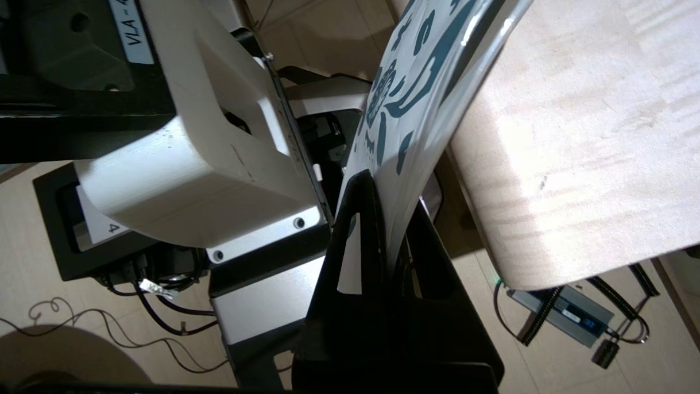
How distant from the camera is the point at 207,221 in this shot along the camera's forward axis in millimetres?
266

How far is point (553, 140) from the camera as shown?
252 mm

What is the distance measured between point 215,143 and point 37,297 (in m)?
1.474

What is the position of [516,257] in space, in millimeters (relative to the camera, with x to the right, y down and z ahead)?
(117, 42, 262)

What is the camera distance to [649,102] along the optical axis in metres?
0.242

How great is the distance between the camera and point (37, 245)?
1.234 m

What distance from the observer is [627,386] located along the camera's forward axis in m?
0.887

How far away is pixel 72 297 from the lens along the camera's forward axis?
119.7 cm

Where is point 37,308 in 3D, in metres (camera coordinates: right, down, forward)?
(-1.044, 0.371, 1.228)

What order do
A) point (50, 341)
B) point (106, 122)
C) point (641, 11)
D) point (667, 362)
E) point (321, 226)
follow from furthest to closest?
1. point (50, 341)
2. point (667, 362)
3. point (321, 226)
4. point (641, 11)
5. point (106, 122)

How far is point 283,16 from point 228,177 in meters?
1.053

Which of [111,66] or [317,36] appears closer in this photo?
[111,66]

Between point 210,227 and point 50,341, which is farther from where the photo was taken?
point 50,341

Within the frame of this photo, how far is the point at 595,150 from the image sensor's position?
0.247 m

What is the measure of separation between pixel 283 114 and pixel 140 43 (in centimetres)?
24.1

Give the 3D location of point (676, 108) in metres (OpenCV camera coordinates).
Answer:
(0.210, -0.057, 0.239)

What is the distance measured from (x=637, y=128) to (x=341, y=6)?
977mm

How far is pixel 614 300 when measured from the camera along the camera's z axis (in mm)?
888

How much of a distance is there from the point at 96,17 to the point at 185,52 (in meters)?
0.048

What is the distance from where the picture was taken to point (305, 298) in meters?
0.369

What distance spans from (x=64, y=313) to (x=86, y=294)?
0.365 ft

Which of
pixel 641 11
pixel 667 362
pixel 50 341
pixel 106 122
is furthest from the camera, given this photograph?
pixel 50 341

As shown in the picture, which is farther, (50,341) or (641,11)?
(50,341)
